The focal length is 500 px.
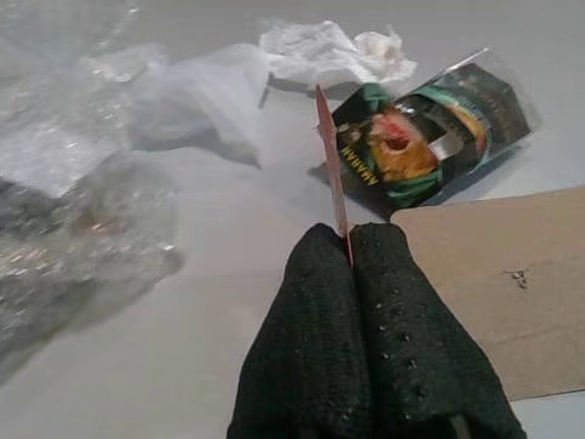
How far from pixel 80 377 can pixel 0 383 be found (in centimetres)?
2.1

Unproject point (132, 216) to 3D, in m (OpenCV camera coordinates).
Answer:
(-0.053, -0.001, 0.163)

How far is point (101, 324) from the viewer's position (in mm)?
153

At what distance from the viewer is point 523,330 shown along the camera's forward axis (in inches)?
5.51

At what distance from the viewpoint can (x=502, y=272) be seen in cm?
15.0

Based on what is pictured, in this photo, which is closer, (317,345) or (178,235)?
(317,345)

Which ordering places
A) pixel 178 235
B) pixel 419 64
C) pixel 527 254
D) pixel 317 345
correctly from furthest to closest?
pixel 419 64
pixel 178 235
pixel 527 254
pixel 317 345

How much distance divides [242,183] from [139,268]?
6.8 centimetres

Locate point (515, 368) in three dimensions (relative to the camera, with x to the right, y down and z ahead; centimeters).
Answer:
(6.2, 4.1, 13.5)

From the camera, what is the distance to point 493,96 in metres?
0.212

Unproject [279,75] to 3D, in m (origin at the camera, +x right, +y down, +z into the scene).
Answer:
(-0.008, -0.084, 0.284)

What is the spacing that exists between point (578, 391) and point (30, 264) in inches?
6.05

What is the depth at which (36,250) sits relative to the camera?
5.40 inches

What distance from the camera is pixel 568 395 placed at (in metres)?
0.130

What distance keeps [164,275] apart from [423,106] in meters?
0.119

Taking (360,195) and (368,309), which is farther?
(360,195)

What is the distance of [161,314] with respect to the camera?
0.156m

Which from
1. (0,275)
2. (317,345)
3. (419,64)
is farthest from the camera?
(419,64)

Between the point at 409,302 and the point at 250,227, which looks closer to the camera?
the point at 409,302

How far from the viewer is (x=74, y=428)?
12.6 centimetres

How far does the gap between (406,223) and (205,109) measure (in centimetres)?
10.4

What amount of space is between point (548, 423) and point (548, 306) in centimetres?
3.4

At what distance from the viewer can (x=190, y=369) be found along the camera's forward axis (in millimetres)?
140
